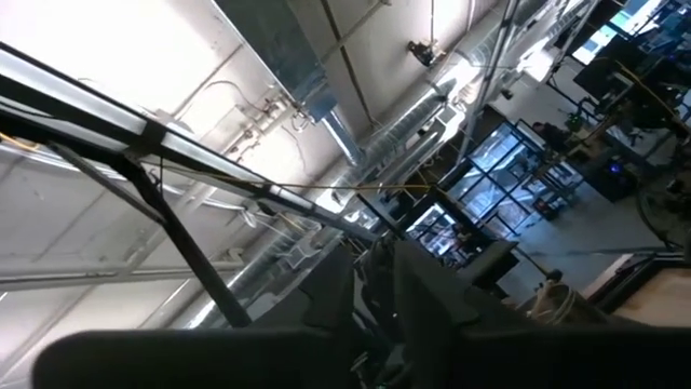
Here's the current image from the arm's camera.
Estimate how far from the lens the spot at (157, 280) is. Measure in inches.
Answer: 136.1 inches or so.
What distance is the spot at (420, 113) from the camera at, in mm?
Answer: 4571 millimetres.
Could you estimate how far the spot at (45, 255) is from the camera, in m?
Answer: That's 2.619 metres.
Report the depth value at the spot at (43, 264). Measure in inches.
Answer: It's 104.0 inches away.
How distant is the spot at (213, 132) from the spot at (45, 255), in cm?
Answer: Around 155.6 centimetres.
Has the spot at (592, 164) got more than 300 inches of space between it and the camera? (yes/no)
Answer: No
